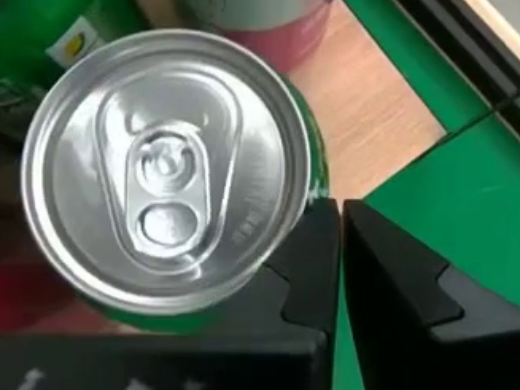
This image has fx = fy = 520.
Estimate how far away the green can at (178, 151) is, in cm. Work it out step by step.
Physical size ≈ 5.6 cm
Endpoints: (66, 279), (259, 61)
Apparent size = sqrt((259 - 66)^2 + (279 - 61)^2) = 291 px
Distance = focal length * physical size / apparent size = 520 * 5.6 / 291 = 10.0 cm
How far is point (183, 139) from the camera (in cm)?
10.3
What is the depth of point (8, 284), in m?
0.123
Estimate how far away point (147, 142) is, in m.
0.102
